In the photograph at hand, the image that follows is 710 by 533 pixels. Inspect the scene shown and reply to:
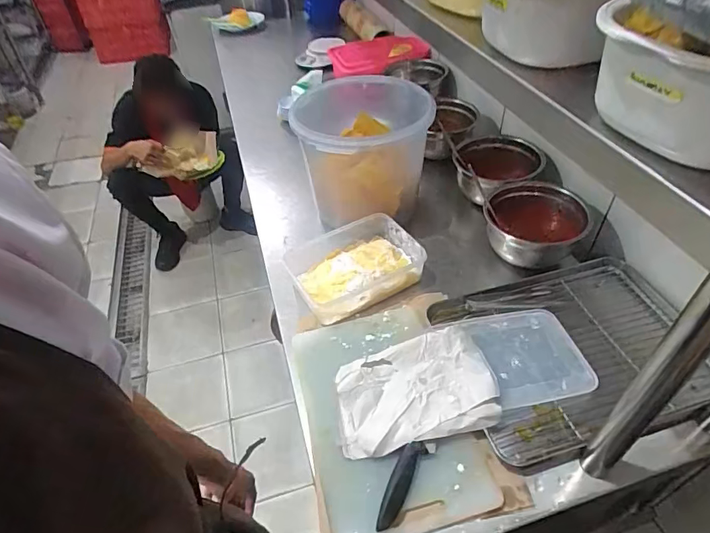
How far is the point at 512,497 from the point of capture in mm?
602

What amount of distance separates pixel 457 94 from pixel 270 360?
3.877 feet

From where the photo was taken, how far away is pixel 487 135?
1.085 metres

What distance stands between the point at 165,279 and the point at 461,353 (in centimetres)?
183.9

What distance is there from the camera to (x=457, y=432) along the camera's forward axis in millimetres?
640

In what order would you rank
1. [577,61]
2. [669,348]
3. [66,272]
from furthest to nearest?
[577,61]
[669,348]
[66,272]

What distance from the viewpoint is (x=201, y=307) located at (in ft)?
6.813

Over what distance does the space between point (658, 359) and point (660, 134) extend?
215 mm

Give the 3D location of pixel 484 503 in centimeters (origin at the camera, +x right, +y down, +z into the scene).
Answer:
(16.9, 31.0, 59.5)

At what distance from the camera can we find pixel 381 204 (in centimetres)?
101.8

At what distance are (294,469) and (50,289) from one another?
142.2 cm

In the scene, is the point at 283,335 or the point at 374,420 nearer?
the point at 374,420

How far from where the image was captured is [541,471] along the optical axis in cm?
62.2

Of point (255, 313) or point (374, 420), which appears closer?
point (374, 420)

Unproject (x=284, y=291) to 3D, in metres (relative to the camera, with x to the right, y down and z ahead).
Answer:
(-0.143, 0.050, 0.921)

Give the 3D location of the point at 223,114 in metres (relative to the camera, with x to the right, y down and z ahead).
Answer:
(-0.623, -0.724, 2.158)

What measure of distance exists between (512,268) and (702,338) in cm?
50.8

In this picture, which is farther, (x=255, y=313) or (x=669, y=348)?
(x=255, y=313)

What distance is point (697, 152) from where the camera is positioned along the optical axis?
0.373 m

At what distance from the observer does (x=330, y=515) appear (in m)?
0.592

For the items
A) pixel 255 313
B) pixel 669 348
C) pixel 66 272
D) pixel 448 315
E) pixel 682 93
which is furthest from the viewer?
pixel 255 313

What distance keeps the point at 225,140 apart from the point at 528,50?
188.9 centimetres

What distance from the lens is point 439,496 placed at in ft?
1.977
